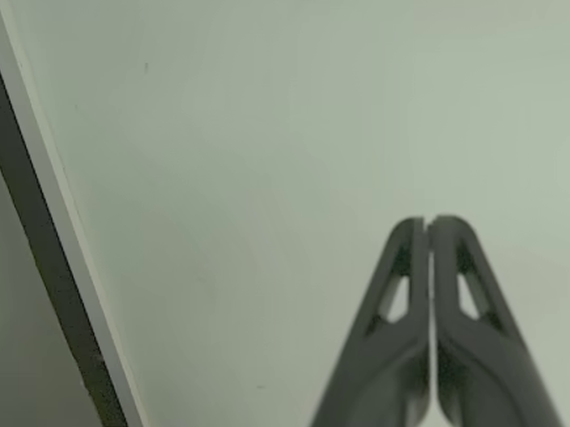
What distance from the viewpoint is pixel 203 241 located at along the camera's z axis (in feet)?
2.658

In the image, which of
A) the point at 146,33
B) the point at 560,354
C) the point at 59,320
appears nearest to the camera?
the point at 146,33

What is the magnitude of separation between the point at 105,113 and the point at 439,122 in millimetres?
361

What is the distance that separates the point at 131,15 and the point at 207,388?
1.750ft

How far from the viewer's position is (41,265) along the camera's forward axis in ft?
2.870

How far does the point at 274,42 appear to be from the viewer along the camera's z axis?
2.133ft

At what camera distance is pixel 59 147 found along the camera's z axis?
0.777 meters

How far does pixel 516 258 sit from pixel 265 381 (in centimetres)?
40.1

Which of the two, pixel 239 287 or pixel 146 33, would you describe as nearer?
pixel 146 33

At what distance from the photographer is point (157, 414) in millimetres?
1009

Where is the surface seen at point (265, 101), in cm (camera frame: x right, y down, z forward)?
(-1.8, -11.8, 68.8)

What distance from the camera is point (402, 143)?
2.234 feet

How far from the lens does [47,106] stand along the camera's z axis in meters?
0.749

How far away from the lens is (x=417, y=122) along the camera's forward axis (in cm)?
66.3

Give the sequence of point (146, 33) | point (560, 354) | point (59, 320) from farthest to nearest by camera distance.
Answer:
point (59, 320)
point (560, 354)
point (146, 33)

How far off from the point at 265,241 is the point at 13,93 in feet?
1.024

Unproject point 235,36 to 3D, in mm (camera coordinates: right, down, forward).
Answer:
(-48, -178, 655)

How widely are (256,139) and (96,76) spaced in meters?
0.177

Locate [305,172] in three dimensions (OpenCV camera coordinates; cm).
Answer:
(2.5, -4.6, 72.5)

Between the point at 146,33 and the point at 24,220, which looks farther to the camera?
the point at 24,220

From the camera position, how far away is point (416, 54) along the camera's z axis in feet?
2.045

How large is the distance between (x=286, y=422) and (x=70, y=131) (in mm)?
508
